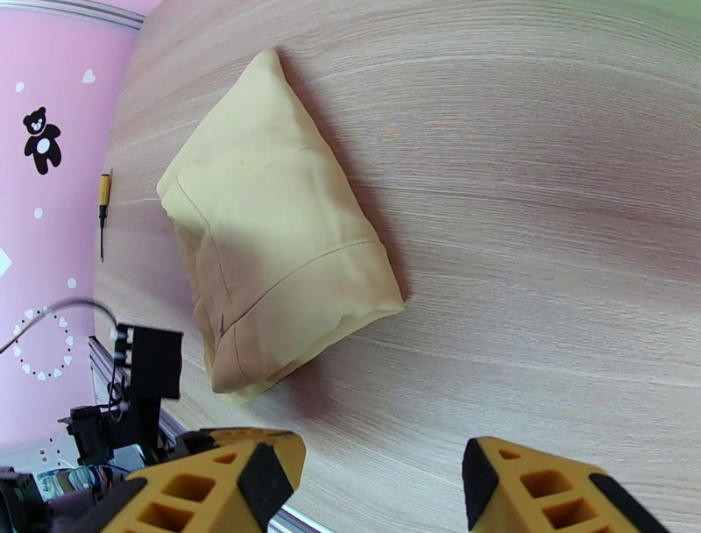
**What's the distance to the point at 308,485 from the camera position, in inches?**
10.9

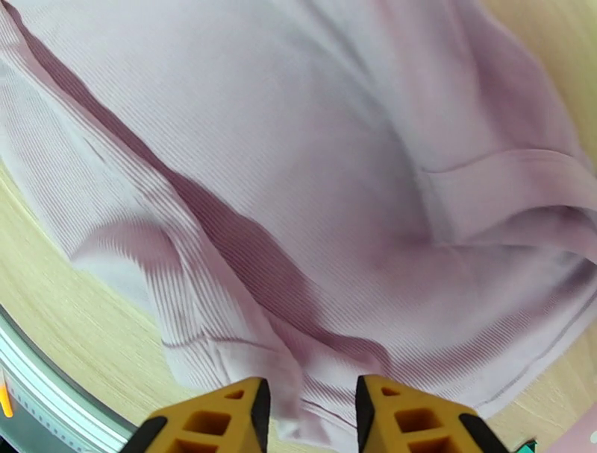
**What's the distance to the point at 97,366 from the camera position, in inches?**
5.8

